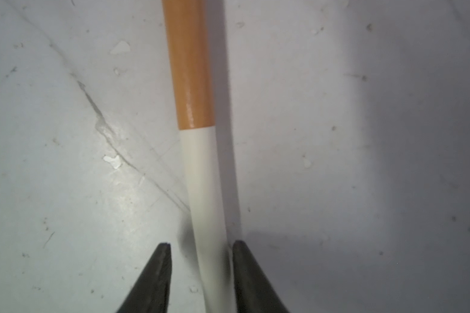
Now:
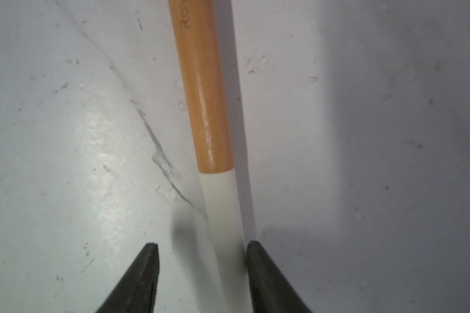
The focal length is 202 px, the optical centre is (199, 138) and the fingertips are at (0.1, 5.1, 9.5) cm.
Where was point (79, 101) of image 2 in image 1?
[27, 82]
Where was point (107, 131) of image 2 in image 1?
[53, 106]
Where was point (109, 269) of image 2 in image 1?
[68, 242]
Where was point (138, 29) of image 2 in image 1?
[71, 6]
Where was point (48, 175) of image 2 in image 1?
[6, 156]
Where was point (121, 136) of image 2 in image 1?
[66, 109]
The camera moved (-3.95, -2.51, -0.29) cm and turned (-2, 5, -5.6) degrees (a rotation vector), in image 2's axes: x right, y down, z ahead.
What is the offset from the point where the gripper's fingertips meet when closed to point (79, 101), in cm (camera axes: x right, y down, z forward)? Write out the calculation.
In image 1: (27, 82)
Lens distortion: small
Corrected for the turn = (27, 82) rotated by (2, -5, 5.6) degrees = (-1, 50)
Disparity in x = -1 - 79 = -80 px
Pixels from centre = -1 - 199 = -200 px
Depth = (focal length * move right - pixels from centre * move ahead) / disparity = (202 * (-3.95) - (-200) * (-0.29)) / (-80) = (-797.9 - 58) / (-80) = -855.9 / (-80) = 10.7 cm
Right of the camera ≈ -6.3 cm
Down from the camera ≈ -1.8 cm
Offset = (right, down, depth) - fingertips = (-6.3, -1.8, 10.7) - (0.1, 5.1, 9.5) = (-6.4, -6.9, 1.2) cm
Would closing now pinch that exact spot? no
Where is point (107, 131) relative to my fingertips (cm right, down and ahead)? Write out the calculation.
In image 1: (53, 106)
Lens distortion: small
Corrected for the turn = (53, 106) rotated by (2, -5, 5.6) degrees = (28, 80)
Disparity in x = 28 - 107 = -79 px
Pixels from centre = 28 - 199 = -171 px
Depth = (focal length * move right - pixels from centre * move ahead) / disparity = (202 * (-3.95) - (-171) * (-0.29)) / (-79) = (-797.9 - 49.59) / (-79) = -847.49 / (-79) = 10.7 cm
Right of the camera = (x - centre x) * depth / focal length = (107 - 199) * 10.7 / 202 = -4.9 cm
Down from the camera = (y - centre y) * depth / focal length = (131 - 138) * 10.7 / 202 = -0.4 cm
Offset = (right, down, depth) - fingertips = (-4.9, -0.4, 10.7) - (0.1, 5.1, 9.5) = (-5.0, -5.5, 1.2) cm
Would closing now pinch that exact spot? no
